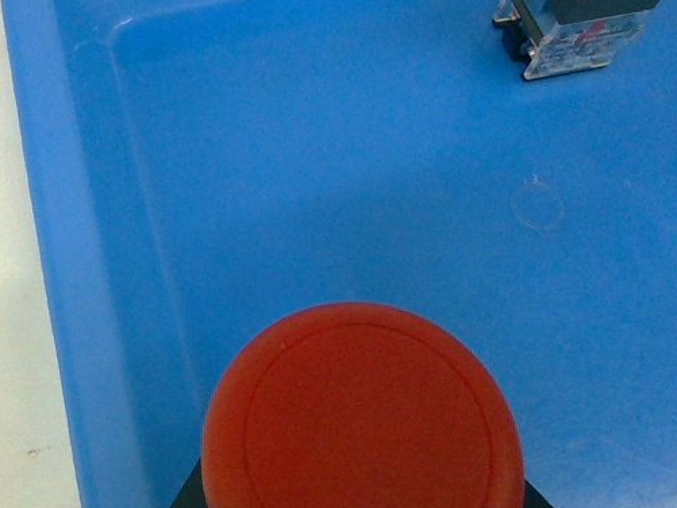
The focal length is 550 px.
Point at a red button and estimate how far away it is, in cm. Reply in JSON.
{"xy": [362, 461], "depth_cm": 6.3}
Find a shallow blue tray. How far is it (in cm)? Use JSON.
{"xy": [266, 134], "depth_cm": 17.1}
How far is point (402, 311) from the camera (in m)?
0.073
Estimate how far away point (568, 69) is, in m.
0.180
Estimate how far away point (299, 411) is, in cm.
6.6
